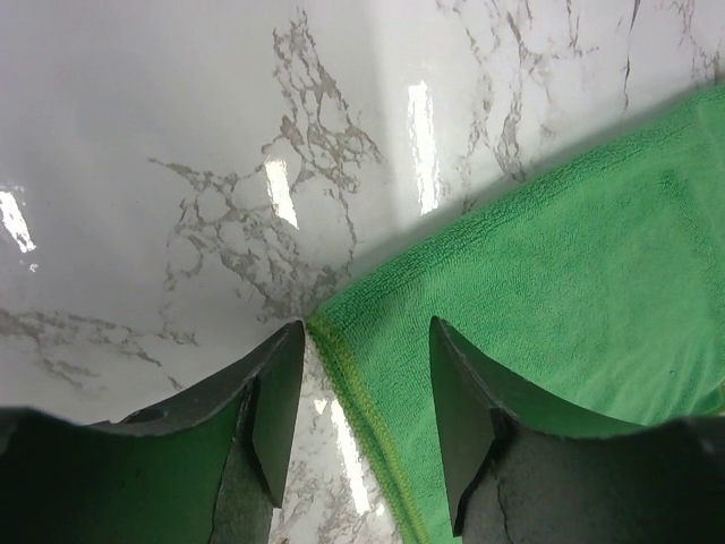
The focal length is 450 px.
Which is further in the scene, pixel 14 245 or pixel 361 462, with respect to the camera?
pixel 361 462

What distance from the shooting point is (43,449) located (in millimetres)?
36

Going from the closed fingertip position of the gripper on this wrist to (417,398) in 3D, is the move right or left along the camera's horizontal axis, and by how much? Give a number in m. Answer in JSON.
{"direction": "right", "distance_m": 0.022}

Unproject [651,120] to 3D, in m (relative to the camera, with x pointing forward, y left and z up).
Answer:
(0.207, -0.133, 0.072)

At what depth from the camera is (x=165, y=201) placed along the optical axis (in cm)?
11.9

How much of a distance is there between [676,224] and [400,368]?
0.187m

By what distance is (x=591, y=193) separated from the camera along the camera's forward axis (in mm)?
193

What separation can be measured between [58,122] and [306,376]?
0.348 ft

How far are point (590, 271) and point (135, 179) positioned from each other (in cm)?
20.1

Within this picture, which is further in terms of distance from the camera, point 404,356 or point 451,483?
point 404,356

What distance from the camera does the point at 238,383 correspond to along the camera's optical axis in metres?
0.090

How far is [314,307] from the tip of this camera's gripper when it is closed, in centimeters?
1.9

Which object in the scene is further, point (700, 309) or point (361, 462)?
point (700, 309)

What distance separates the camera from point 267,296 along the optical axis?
14.3 centimetres

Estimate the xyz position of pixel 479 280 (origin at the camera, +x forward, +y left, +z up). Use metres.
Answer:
(0.177, -0.044, -0.003)

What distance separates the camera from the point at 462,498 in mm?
94

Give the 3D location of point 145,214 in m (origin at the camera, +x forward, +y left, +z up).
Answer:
(0.117, 0.059, 0.016)

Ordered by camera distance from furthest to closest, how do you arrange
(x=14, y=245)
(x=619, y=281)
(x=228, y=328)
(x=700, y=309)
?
(x=700, y=309), (x=619, y=281), (x=228, y=328), (x=14, y=245)

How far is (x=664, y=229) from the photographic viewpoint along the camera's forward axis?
24.2cm

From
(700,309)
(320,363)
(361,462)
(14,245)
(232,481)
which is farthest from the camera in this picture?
(700,309)

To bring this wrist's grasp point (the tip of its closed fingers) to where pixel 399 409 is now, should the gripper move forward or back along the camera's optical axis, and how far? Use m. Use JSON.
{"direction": "forward", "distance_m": 0.028}

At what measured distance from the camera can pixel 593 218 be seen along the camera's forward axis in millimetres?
203

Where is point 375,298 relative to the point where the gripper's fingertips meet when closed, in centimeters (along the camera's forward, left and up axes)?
(0.3, -0.4, 1.0)

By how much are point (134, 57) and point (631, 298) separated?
0.257 meters

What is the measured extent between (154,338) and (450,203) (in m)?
0.111

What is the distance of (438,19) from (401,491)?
0.191 metres

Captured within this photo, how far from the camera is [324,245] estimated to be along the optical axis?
0.483ft
